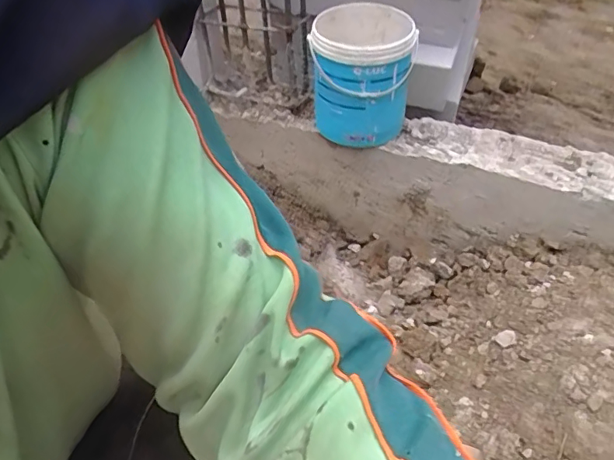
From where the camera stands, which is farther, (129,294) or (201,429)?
(201,429)

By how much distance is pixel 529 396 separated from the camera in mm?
731

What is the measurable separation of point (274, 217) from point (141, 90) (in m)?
0.09

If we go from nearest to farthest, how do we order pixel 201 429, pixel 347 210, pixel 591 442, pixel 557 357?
1. pixel 201 429
2. pixel 591 442
3. pixel 557 357
4. pixel 347 210

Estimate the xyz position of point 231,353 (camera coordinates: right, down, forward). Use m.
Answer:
(-0.034, 0.056, 0.230)

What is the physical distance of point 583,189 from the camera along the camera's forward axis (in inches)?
32.89

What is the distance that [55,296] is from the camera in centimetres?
23.8

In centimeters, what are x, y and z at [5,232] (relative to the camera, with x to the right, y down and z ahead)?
(-11.7, 0.1, 20.1)

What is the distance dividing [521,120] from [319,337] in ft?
4.30

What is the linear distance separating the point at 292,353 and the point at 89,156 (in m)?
0.12

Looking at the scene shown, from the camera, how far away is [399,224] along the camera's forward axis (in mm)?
1017

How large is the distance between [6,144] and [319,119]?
0.78 m

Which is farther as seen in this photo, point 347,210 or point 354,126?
point 347,210

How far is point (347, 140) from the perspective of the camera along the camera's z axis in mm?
914

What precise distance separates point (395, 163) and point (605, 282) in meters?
0.41

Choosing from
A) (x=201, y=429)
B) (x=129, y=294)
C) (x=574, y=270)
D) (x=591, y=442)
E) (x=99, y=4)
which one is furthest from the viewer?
(x=574, y=270)

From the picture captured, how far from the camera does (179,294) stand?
0.22 meters

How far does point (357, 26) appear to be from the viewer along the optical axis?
920mm

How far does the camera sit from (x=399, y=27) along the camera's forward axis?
2.897ft

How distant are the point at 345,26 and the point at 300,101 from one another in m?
0.16

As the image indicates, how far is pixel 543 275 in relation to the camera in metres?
0.87

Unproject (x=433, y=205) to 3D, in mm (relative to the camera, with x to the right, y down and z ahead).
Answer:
(239, -46, 950)
